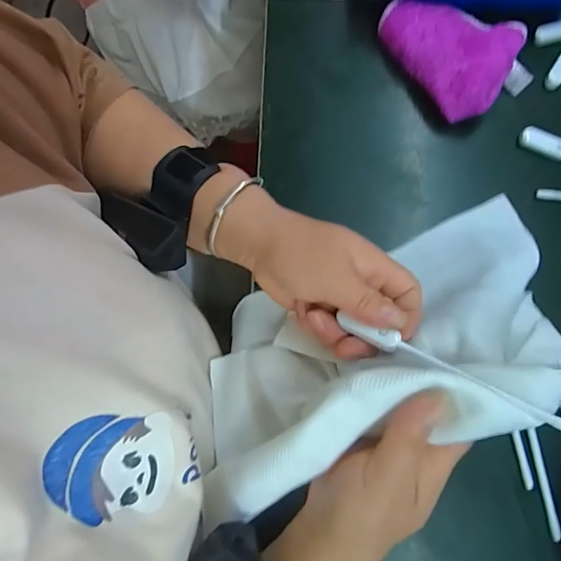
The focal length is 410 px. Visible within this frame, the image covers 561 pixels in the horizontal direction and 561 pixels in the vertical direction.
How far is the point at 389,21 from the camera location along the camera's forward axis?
1.256ft

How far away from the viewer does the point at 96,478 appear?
8.11 inches

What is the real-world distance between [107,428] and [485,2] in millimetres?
464

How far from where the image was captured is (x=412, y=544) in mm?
296

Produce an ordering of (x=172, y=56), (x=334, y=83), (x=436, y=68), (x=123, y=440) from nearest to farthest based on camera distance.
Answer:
(x=123, y=440) → (x=436, y=68) → (x=334, y=83) → (x=172, y=56)

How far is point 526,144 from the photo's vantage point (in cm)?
36.3

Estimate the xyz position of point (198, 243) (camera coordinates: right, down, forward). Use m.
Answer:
(-0.058, -0.027, 0.295)

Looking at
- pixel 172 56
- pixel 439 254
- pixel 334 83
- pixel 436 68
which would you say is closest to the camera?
pixel 439 254

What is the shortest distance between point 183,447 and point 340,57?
379 millimetres

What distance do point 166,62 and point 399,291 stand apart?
632 mm

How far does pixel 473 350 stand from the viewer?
24.0cm

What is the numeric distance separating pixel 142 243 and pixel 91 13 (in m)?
0.58

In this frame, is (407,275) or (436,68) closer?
(407,275)

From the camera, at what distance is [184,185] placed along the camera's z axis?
276 mm

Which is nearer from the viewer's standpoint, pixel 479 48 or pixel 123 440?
pixel 123 440

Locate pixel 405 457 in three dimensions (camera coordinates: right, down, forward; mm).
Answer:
(65, 92, 213)

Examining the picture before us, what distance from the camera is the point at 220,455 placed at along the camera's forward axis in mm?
296

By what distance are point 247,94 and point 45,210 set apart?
51.3cm

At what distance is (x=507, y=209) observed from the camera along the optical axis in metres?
0.35

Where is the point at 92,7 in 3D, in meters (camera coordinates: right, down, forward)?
(-0.288, -0.419, 0.635)

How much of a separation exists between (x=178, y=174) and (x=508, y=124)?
31.0 cm

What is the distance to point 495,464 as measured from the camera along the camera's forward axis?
0.998 feet
